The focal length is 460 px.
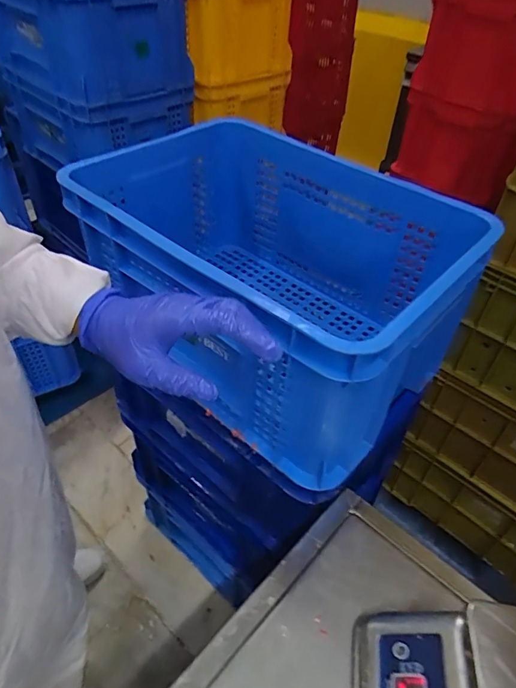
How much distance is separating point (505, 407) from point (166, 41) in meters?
1.13

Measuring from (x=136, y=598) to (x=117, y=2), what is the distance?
1391 mm

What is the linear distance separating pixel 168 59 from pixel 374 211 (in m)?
0.80

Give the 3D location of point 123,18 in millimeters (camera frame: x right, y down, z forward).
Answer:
(-300, -726, 1032)

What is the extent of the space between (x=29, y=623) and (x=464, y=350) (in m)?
0.77

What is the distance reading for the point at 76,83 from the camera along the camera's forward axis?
3.477 feet

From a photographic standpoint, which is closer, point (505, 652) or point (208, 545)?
point (505, 652)

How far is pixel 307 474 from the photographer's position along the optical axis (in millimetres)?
584

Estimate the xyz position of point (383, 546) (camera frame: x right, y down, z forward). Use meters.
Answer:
(0.150, 0.241, 0.548)

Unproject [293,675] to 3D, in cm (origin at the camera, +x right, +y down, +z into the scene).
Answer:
(3.6, 33.1, 45.9)

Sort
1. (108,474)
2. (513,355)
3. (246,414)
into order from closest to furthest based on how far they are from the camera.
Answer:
(246,414), (513,355), (108,474)

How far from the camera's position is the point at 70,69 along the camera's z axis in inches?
41.39

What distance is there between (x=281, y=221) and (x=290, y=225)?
21 mm

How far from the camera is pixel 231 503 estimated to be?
2.551 feet

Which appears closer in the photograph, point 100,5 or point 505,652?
point 505,652

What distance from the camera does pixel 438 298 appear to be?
19.60 inches

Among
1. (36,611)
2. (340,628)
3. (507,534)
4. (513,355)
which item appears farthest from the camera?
(507,534)

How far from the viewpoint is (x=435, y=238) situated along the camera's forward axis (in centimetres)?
65.3

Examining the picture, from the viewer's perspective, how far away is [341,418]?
0.51 m

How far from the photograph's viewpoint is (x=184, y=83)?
4.069ft

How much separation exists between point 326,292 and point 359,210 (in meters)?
0.17

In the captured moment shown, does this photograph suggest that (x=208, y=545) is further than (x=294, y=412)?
Yes

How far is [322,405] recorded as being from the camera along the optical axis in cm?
50.9
